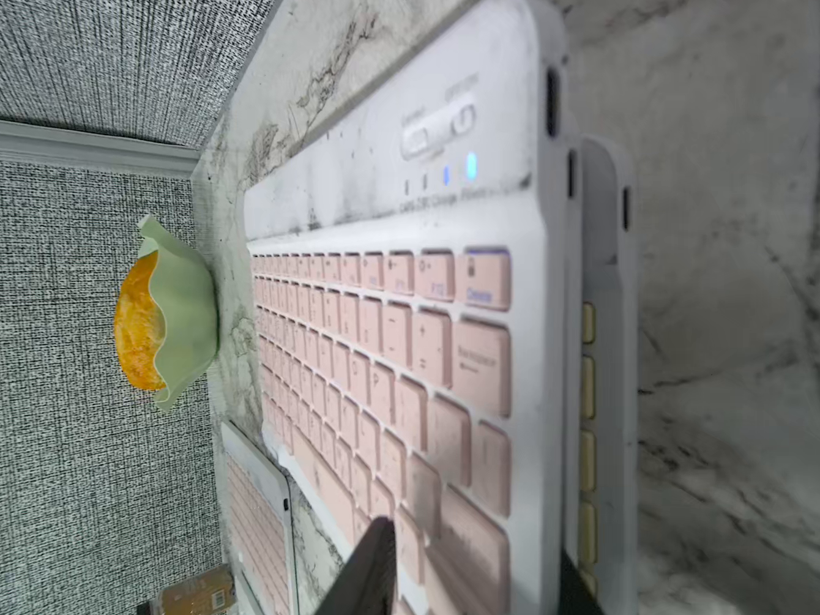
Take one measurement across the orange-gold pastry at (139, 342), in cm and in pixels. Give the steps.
Real size: about 13.5 cm
Opposite edges: (134, 265), (143, 389)
Size in pixels = sqrt((143 - 134)^2 + (389 - 265)^2) = 124 px
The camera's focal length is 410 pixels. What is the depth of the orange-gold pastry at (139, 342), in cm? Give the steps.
Depth = focal length * real size / size in pixels = 410 * 13.5 / 124 = 44.6 cm
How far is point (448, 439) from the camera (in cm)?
8.2
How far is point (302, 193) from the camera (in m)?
0.160
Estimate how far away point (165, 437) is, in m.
0.676
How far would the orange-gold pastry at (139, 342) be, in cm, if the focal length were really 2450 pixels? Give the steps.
Depth = focal length * real size / size in pixels = 2450 * 13.5 / 124 = 266.7 cm
